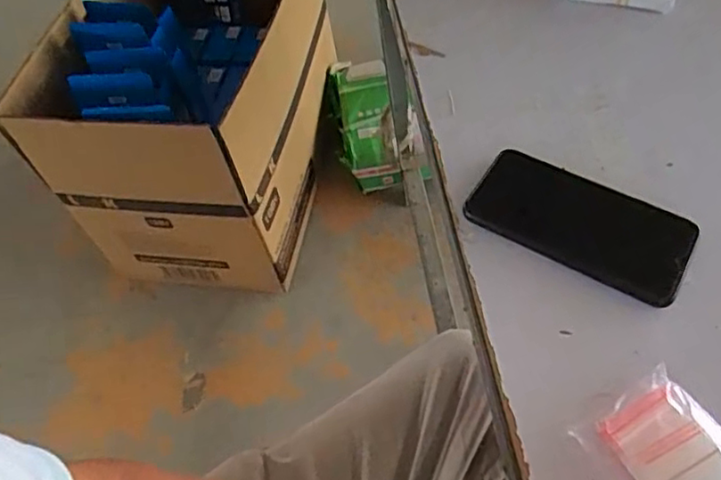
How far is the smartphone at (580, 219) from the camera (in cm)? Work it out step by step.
Edge pixels: (477, 183), (685, 268)
True size parallel to the image plane ≈ 16.6 cm
Size in the image = √((685 - 477)² + (268 - 183)²) = 225 px
Focal length ≈ 620 px
Distance = focal length × true size / size in the image = 620 × 16.6 / 225 = 45.7 cm
